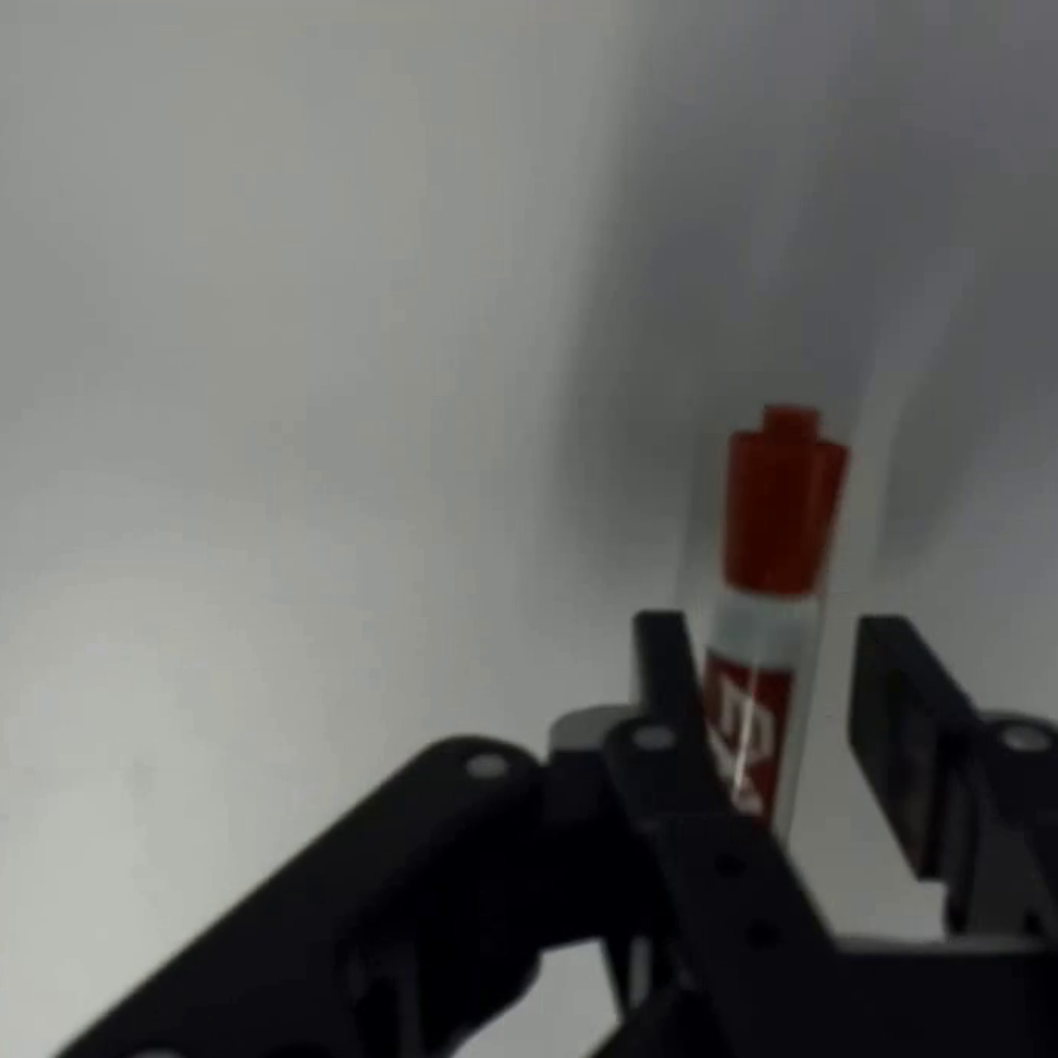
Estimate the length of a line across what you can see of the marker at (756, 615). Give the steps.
Physical size ≈ 1.6 cm
Edges: (716, 609), (818, 625)
Apparent size = sqrt((818 - 716)^2 + (625 - 609)^2) = 103 px
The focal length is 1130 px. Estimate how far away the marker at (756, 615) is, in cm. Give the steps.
Depth = focal length * physical size / apparent size = 1130 * 1.6 / 103 = 17.6 cm
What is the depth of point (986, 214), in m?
0.183
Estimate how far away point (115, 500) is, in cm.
18.1
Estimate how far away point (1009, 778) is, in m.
0.119
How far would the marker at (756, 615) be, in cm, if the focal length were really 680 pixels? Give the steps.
Depth = focal length * physical size / apparent size = 680 * 1.6 / 103 = 10.6 cm
